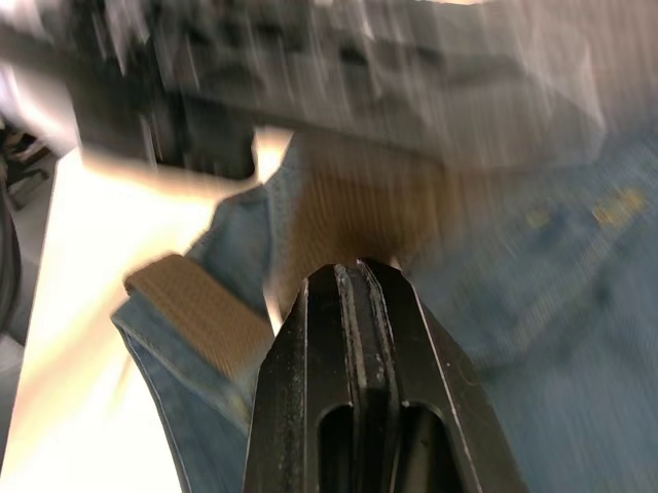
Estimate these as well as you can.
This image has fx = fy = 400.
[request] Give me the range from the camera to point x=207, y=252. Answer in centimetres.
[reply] 23.7 cm or so.
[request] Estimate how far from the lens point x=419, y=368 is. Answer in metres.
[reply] That's 0.060 m.
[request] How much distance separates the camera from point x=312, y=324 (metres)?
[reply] Roughly 0.066 m from the viewpoint.
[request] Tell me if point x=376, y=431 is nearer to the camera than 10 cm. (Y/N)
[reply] Y
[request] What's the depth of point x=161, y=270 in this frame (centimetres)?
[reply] Around 22.5 cm.
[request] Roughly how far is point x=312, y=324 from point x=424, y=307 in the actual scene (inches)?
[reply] 0.8 in
